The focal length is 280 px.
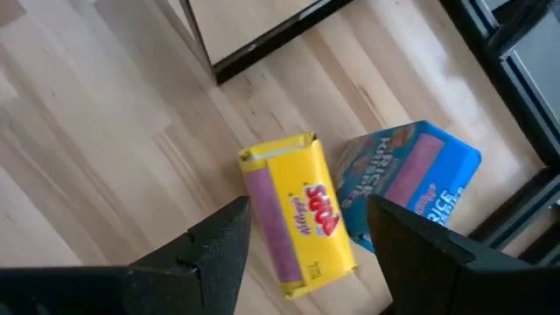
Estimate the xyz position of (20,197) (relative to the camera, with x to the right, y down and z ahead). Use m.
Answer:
(-0.215, 0.032, 0.228)

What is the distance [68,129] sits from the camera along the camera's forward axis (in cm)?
23.4

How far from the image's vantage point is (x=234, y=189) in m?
0.254

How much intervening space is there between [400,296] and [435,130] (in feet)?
0.313

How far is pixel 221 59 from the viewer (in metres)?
0.209

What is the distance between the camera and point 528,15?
259mm

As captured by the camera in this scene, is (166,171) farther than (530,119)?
No

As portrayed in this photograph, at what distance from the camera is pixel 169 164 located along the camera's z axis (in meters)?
0.246

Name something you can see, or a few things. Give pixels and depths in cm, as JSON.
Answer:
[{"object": "yellow cereal box", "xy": [297, 222], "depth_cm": 14.3}, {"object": "blue cereal box", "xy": [411, 178], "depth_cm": 14.1}]

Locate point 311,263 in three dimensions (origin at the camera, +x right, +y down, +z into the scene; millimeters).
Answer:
(13, 53, 143)

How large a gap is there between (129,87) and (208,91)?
67mm

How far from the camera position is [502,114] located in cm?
29.5

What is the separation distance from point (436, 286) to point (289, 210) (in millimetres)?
84

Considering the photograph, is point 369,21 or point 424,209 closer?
point 424,209

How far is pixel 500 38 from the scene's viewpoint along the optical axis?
26.8 cm

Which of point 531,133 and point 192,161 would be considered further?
point 531,133

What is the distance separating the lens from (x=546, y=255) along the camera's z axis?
27.7 centimetres

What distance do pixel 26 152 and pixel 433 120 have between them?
0.365 meters
